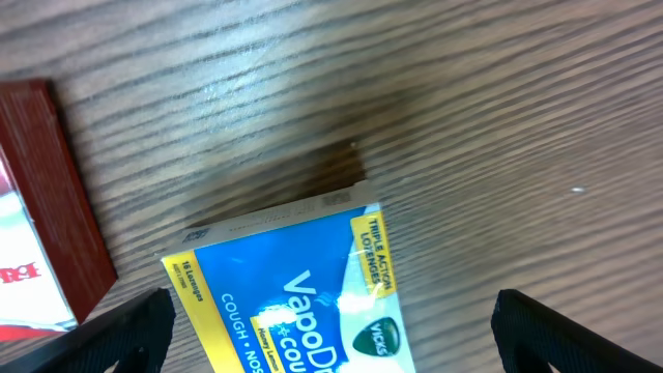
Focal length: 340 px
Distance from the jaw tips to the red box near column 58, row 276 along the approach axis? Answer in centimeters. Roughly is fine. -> 2 centimeters
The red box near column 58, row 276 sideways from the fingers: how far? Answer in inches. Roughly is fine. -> left: 4 inches
